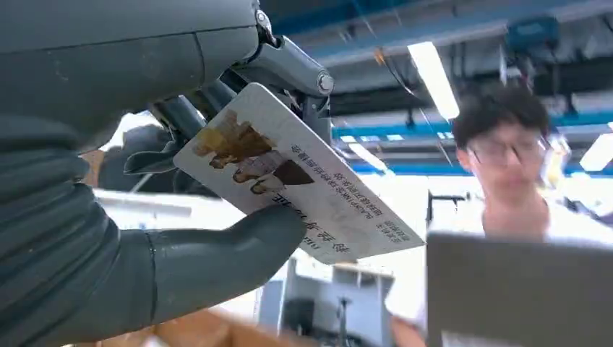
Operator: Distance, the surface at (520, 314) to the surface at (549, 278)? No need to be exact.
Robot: roughly 33 millimetres
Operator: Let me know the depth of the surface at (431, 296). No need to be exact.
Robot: roughly 246 millimetres
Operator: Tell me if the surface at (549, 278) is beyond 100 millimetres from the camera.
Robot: yes
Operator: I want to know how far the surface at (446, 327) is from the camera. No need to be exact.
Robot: roughly 242 millimetres
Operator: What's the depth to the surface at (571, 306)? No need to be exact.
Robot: roughly 203 millimetres
